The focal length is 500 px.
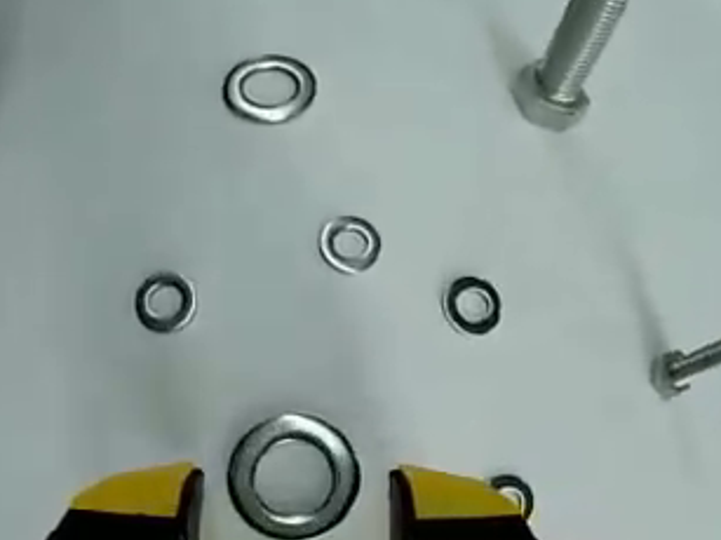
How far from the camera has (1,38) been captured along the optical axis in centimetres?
18.1

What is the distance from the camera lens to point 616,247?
167mm

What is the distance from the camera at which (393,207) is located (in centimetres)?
16.2

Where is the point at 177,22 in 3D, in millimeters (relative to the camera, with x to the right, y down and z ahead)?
(-78, -110, 190)

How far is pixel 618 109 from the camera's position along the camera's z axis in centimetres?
19.8

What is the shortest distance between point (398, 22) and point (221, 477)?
0.629ft

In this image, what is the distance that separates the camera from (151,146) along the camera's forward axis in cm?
16.1

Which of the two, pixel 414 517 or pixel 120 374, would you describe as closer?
pixel 414 517

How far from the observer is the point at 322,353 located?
14.0cm

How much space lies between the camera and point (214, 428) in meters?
0.127

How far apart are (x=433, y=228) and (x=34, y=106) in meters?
0.165

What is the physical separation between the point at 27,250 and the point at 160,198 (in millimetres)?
51

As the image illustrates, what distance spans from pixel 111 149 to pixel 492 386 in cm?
15.1

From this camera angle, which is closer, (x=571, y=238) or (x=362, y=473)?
(x=362, y=473)

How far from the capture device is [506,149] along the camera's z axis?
0.178 metres

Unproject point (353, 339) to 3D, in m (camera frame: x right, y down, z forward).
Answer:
(-0.002, 0.020, 0.142)

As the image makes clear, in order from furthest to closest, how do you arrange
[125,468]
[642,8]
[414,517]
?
[642,8]
[125,468]
[414,517]

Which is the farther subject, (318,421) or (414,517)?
(318,421)

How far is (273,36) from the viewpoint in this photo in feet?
0.624

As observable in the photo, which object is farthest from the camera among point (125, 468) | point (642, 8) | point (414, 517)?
point (642, 8)

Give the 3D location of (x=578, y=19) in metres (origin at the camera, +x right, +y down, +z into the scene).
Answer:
(0.079, -0.084, 0.145)

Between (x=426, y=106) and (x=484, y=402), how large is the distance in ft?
0.357
